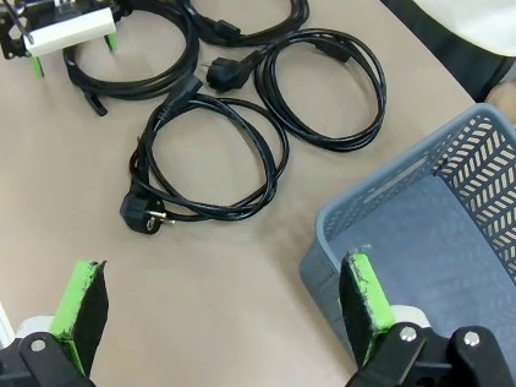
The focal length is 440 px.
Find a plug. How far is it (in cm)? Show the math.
Location: (142, 211)
Edges: (122, 202), (162, 222)
Span in the image = √((162 − 122)² + (222 − 202)²) = 45 px
True span ≈ 4.3 cm
Depth = focal length × true span / span in the image = 440 × 4.3 / 45 = 42.0 cm
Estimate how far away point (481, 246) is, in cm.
41.8
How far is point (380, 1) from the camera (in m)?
0.59
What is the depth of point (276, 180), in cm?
45.3
